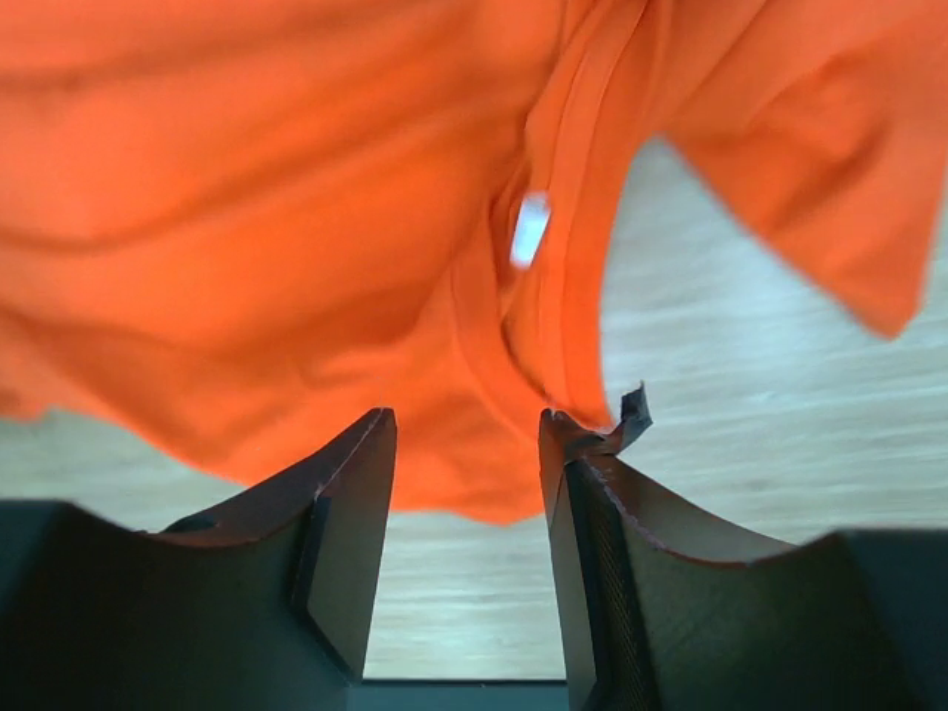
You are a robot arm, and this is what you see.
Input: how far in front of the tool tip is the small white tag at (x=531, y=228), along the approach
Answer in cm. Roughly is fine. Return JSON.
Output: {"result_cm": 11}
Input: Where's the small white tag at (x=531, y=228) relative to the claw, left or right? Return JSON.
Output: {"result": "right"}
